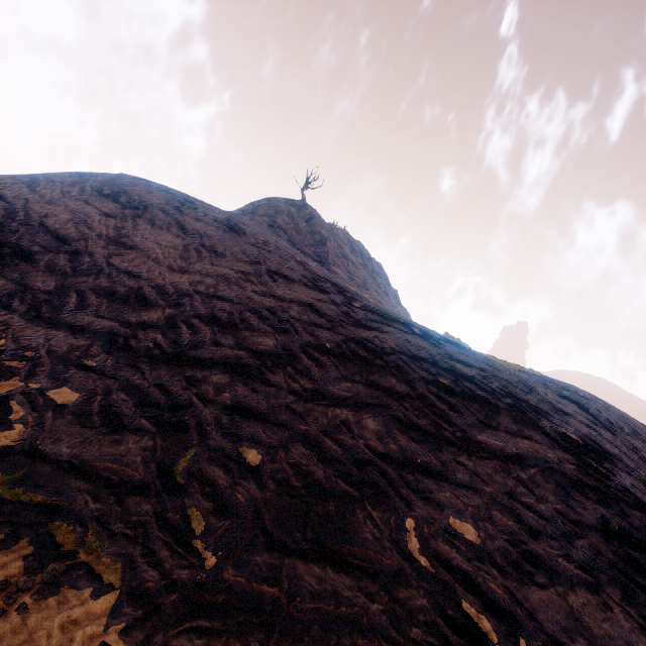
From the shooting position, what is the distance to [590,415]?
10.0 meters

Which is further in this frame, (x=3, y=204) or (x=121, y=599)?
(x=3, y=204)

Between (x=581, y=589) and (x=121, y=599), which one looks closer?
(x=121, y=599)

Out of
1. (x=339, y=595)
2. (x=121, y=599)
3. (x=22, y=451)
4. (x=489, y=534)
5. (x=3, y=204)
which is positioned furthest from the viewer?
(x=3, y=204)

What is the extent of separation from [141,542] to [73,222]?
39.6ft

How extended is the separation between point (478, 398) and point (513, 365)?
5.84m

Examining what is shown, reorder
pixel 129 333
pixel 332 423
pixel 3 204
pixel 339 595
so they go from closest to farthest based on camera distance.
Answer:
pixel 339 595
pixel 332 423
pixel 129 333
pixel 3 204

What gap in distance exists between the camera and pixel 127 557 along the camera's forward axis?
301 centimetres

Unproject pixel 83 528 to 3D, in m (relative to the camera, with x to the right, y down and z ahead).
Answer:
(-2.34, 2.00, 3.15)

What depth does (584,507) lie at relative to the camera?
5.15 m

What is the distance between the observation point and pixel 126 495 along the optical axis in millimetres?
3633

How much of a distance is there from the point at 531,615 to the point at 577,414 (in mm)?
8116

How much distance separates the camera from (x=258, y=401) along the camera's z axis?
579 centimetres

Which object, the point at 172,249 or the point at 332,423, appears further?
the point at 172,249

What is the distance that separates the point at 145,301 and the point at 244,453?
6.01 m

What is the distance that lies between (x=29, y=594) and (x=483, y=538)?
4697 millimetres

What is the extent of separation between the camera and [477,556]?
3.88m

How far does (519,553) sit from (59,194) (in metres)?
17.0

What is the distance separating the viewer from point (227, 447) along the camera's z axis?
4.64 metres

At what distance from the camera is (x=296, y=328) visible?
344 inches

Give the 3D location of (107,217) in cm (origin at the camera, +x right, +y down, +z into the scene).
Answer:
(-822, -402, 1232)

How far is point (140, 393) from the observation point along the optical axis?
543 centimetres

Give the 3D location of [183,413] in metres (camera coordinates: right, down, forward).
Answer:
(-2.23, 1.44, 5.15)
